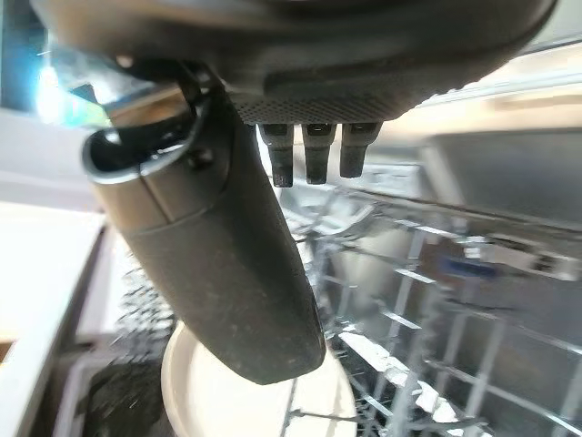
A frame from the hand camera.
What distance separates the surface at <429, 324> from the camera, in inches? 9.7 in
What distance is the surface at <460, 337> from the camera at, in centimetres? 23.5 cm
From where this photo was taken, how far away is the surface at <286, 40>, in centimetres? 4.4 cm
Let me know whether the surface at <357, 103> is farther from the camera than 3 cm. Yes
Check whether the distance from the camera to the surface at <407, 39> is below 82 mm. Yes
